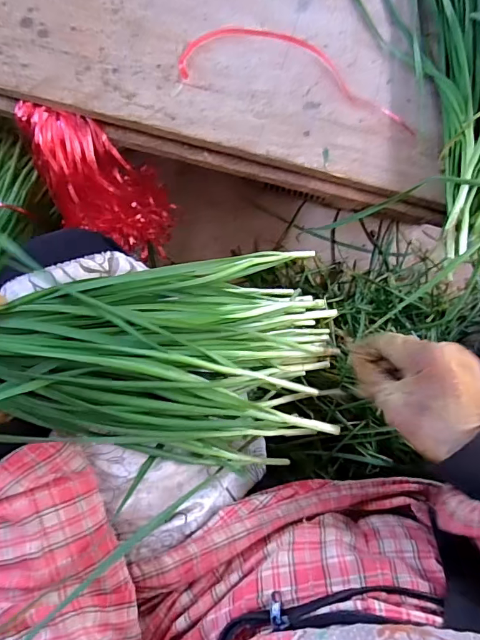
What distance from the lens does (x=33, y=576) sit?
0.27 meters

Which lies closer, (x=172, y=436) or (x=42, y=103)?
(x=172, y=436)

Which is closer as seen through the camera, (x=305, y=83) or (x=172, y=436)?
(x=172, y=436)

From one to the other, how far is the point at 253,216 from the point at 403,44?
410 millimetres

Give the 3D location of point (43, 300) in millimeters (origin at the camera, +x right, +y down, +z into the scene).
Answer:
(-136, -13, 291)

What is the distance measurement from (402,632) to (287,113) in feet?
1.39

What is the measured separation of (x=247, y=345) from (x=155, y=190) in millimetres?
339

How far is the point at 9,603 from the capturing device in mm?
261

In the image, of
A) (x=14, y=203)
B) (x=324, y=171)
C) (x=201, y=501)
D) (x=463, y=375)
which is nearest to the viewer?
(x=463, y=375)

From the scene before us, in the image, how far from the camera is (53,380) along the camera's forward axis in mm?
277

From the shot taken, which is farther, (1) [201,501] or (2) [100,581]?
(1) [201,501]

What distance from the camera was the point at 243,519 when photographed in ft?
1.07

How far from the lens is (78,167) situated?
432mm

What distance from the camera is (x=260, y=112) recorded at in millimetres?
421

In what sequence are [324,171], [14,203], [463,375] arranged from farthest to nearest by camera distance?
[14,203], [324,171], [463,375]

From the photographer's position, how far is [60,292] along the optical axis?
0.29m

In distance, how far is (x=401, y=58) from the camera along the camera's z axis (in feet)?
1.45

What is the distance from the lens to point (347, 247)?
0.81m

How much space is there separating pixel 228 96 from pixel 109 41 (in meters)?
0.14

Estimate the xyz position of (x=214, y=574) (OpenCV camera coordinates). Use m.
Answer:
(-0.019, 0.189, 0.313)

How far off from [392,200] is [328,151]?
80mm

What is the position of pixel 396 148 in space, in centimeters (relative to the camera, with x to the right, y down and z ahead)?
(15.5, -17.1, 41.8)

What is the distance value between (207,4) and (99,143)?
0.19 metres
